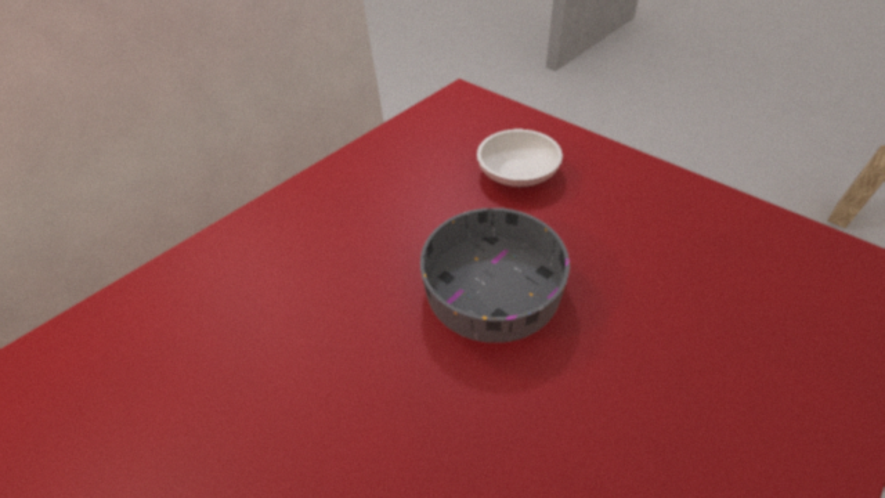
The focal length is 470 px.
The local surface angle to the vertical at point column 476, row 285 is 90 deg.
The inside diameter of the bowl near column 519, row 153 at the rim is 8.7 cm.
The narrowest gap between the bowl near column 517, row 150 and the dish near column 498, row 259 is 6.0 cm.
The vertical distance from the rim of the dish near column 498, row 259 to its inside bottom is 3.5 cm.
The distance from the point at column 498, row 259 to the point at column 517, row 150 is 17.2 cm.
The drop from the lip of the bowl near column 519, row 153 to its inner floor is 2.3 cm.
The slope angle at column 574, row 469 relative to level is 0 deg.
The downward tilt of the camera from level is 47 deg.
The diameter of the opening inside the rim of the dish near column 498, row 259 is 12.4 cm.
